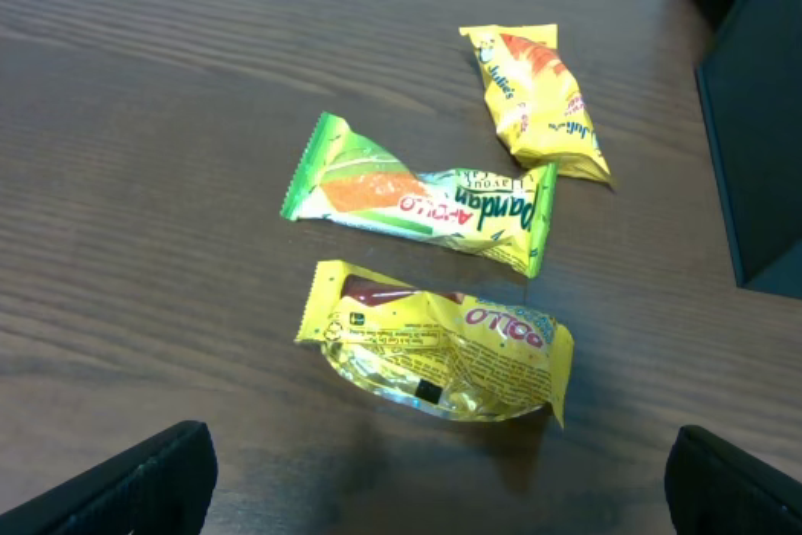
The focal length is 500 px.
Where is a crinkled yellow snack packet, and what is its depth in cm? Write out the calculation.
Location: (462, 356)
Endpoints: (303, 317), (567, 383)
Size in the image = sqrt((567 - 303)^2 + (383 - 317)^2) = 272 px
Real size: about 10.3 cm
Distance = focal length * real size / size in the image = 500 * 10.3 / 272 = 18.9 cm
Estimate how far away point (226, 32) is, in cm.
31.1
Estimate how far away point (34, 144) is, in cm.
24.8
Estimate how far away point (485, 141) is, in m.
0.280
